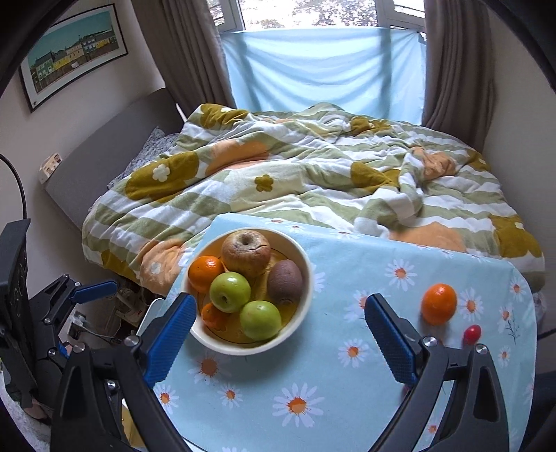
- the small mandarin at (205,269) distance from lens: 28.8 cm
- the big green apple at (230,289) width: 5.3 cm
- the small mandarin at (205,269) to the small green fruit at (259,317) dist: 10.8 cm
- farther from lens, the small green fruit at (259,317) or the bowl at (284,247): the bowl
